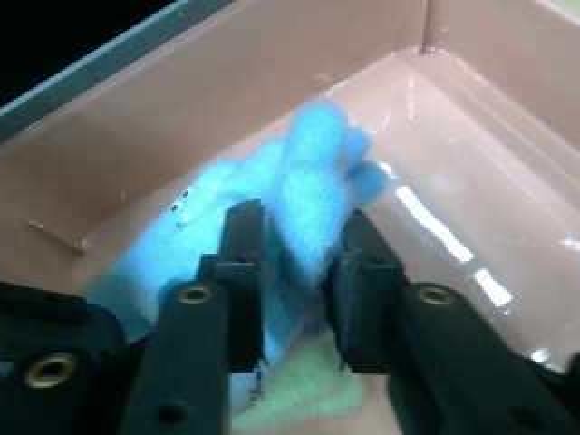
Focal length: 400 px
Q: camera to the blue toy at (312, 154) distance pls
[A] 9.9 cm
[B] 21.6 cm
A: [A]
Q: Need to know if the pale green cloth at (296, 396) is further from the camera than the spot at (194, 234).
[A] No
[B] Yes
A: [B]
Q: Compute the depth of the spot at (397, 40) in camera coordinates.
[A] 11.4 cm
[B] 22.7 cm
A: [B]
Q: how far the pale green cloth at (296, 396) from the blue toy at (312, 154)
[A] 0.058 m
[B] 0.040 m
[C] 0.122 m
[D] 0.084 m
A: [D]
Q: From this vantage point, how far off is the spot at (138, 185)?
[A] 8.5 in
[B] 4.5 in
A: [A]
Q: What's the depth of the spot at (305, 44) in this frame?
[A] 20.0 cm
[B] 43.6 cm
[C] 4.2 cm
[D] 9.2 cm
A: [A]
